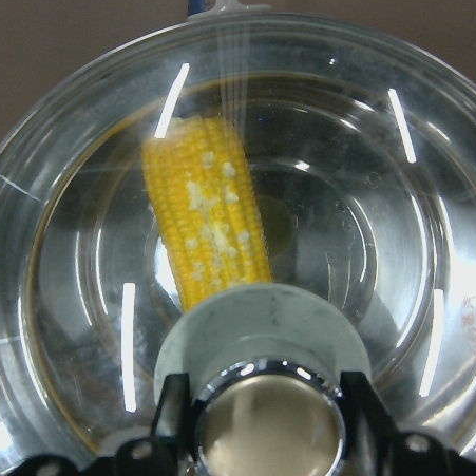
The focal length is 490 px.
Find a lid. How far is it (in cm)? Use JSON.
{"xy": [416, 234], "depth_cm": 25.5}
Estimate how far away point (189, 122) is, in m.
0.220
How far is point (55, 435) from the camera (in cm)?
21.3
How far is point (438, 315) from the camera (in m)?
0.249
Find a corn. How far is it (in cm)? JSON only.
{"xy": [206, 212], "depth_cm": 22.9}
